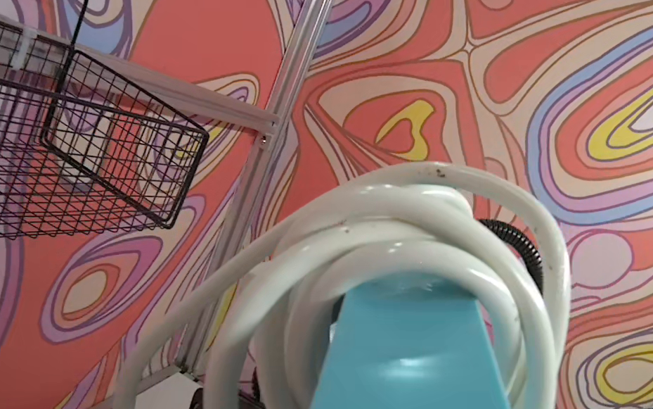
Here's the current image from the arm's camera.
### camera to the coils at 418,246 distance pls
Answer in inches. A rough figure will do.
Its depth is about 4 in.

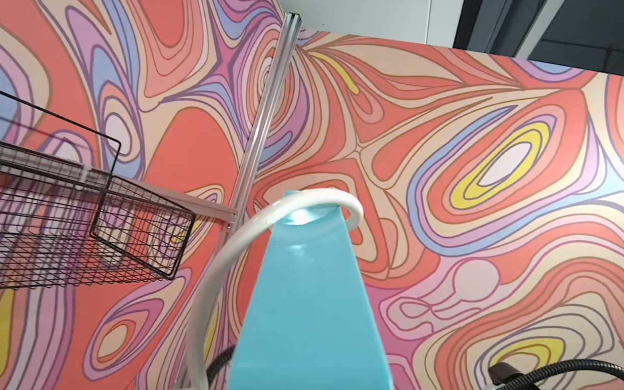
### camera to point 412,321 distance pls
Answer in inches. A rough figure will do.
Its depth is about 29 in.

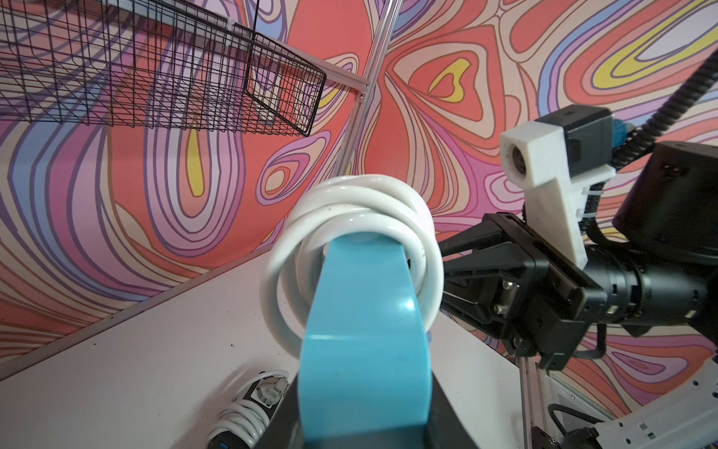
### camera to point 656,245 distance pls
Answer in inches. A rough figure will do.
Its depth is about 7 in.

